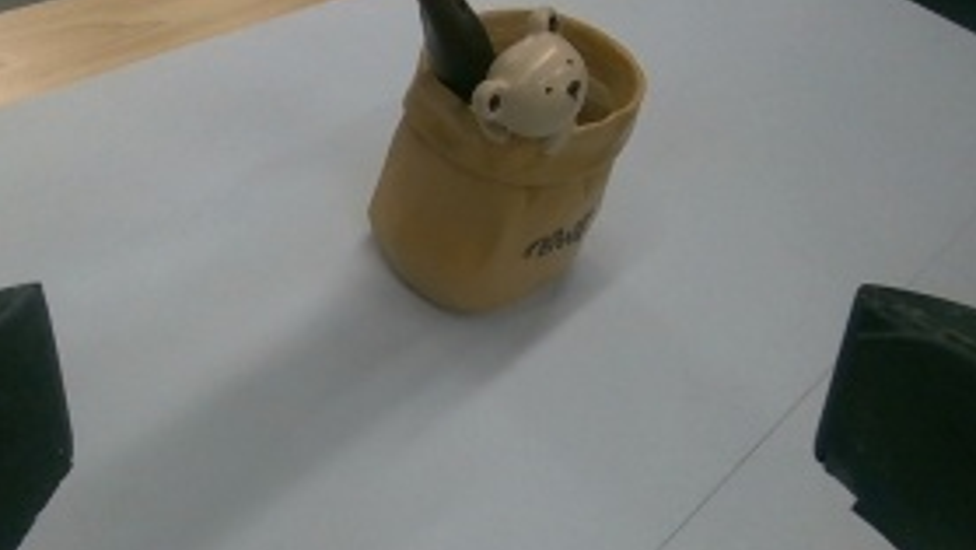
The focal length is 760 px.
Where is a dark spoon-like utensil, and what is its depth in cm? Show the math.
Pixel: (446, 22)
Opposite edges: (424, 34), (477, 16)
Apparent size = √((477 - 424)² + (34 - 16)²) = 56 px
Physical size ≈ 1.5 cm
Depth = focal length · physical size / apparent size = 760 · 1.5 / 56 = 20.4 cm
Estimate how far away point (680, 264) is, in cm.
31.5
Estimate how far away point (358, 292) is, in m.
0.280
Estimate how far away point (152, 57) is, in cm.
34.7
